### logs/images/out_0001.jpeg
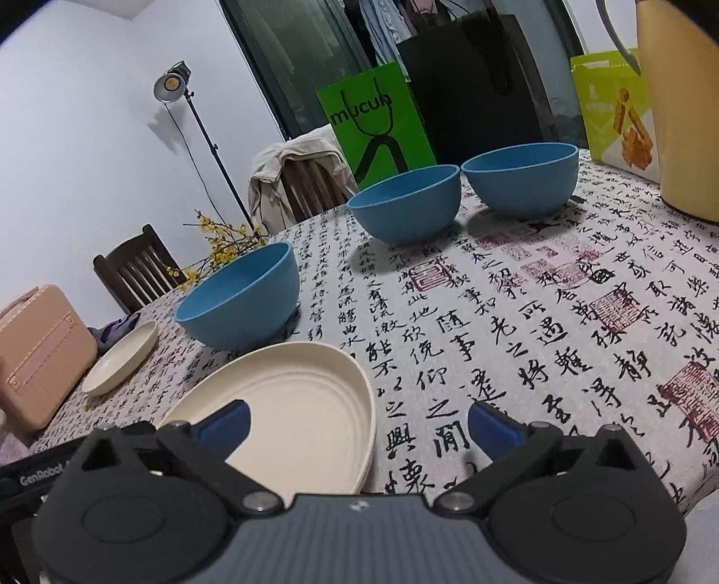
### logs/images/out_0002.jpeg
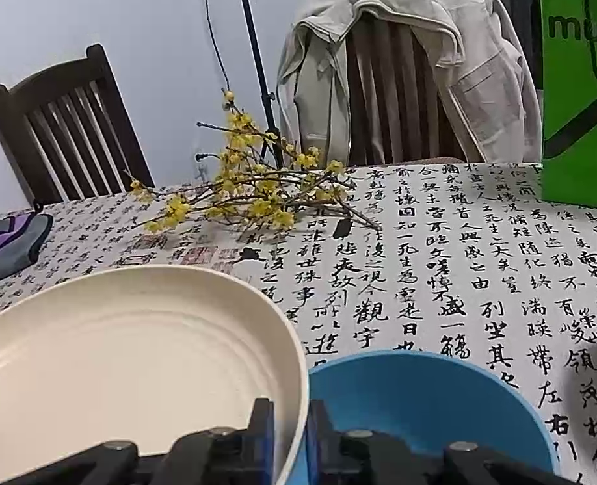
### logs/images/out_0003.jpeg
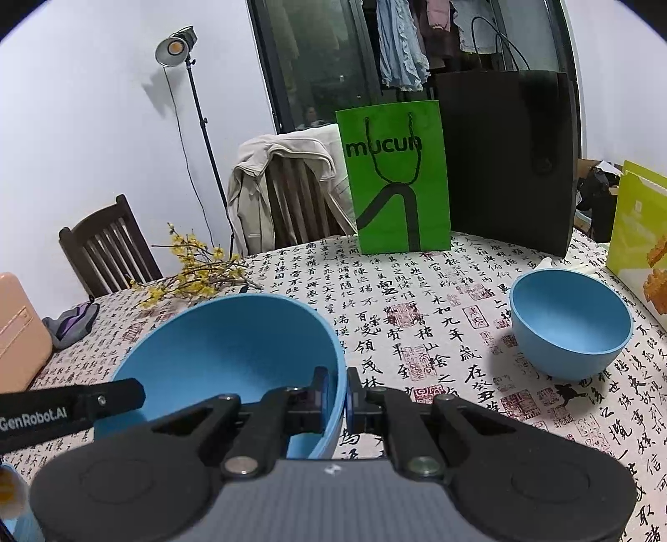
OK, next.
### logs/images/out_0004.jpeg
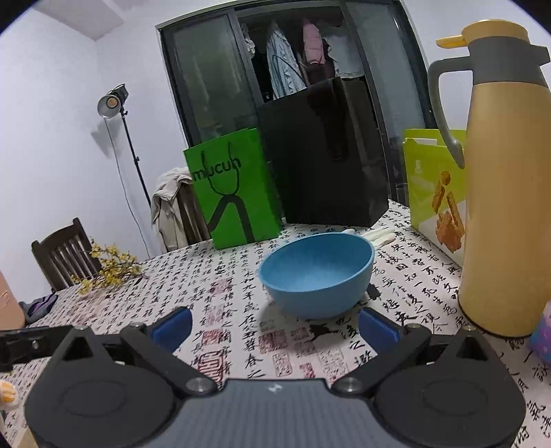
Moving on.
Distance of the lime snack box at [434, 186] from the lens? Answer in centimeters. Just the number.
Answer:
35.4
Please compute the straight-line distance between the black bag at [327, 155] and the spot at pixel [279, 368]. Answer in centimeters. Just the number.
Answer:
45.0
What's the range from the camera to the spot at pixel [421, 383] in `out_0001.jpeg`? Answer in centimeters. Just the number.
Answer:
21.8
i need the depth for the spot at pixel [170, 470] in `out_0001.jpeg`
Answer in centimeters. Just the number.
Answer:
7.5
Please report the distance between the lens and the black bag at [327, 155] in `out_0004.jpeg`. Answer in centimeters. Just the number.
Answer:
53.7
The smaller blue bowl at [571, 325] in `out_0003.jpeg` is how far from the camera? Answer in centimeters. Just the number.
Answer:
30.6
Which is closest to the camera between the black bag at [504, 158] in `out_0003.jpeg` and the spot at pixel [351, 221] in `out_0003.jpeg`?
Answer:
black bag at [504, 158] in `out_0003.jpeg`
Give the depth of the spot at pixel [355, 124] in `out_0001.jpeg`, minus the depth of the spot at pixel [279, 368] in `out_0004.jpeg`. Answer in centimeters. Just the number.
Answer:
32.7
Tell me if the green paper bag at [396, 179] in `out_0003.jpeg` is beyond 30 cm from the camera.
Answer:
yes
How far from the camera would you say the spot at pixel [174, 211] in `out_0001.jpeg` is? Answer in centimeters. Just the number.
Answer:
150.9
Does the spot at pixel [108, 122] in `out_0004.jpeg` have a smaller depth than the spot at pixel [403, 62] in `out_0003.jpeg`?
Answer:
yes
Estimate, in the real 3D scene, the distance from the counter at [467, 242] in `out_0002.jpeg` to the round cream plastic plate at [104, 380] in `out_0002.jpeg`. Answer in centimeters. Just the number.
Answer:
37.7
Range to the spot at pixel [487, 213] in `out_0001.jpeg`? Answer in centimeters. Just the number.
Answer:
40.9
